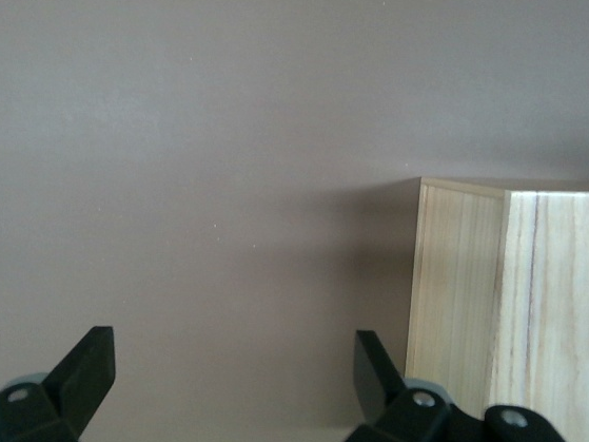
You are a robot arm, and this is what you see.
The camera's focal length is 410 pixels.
- Sideways, where's the wooden box at column 502, row 319 compared to the fingertips?
- 0.262 metres right
- How far does the TCP still need to travel forward to reach the level of the wooden box at column 502, row 319?
- Approx. 0.253 metres
